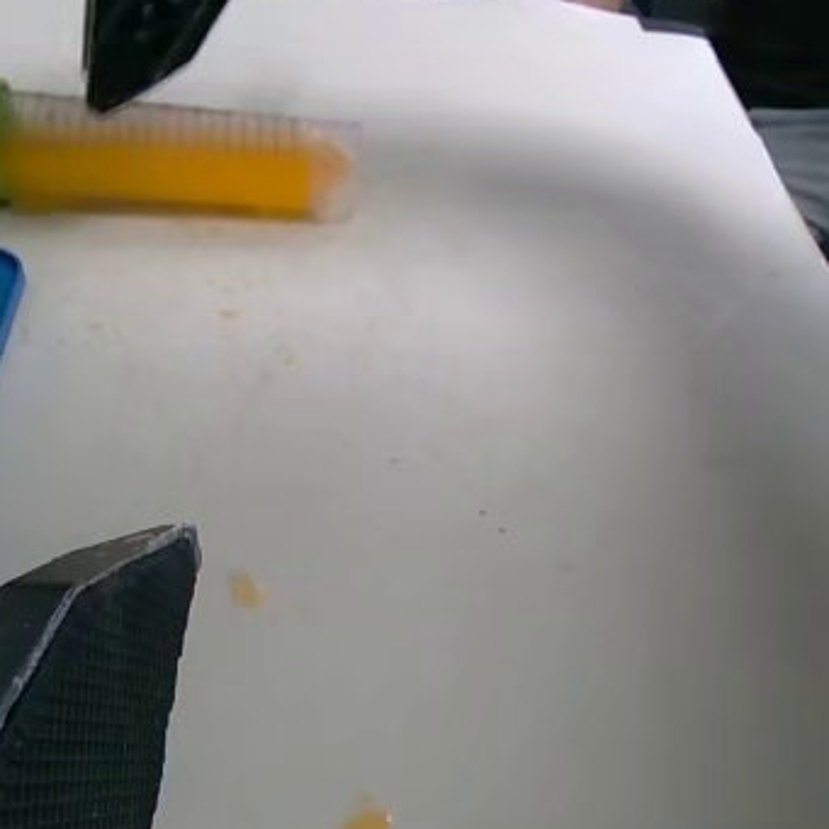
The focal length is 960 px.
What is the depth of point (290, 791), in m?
0.144
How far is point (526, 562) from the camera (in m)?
0.190
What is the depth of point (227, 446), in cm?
20.8
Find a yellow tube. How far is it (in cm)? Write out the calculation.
Pixel: (59, 154)
Opposite edges: (142, 206), (155, 105)
Span in the image = √((155 - 142)² + (206 - 105)²) = 102 px
Physical span ≈ 3.0 cm
Depth = focal length · physical span / span in the image = 960 · 3.0 / 102 = 28.2 cm
